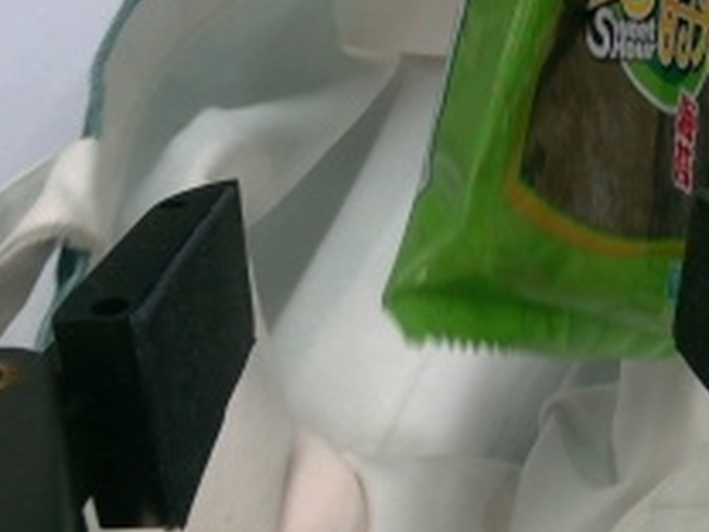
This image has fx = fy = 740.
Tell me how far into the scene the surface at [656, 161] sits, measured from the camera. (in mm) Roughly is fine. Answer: Approximately 140 mm.
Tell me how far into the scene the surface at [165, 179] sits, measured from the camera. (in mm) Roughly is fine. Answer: Approximately 185 mm.
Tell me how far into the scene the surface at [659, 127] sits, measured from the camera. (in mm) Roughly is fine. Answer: Approximately 141 mm.
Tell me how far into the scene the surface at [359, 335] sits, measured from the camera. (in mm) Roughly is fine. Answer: Approximately 259 mm.
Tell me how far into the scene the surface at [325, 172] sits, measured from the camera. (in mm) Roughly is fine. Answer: Approximately 291 mm.
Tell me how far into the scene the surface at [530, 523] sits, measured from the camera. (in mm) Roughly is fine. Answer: Approximately 189 mm.
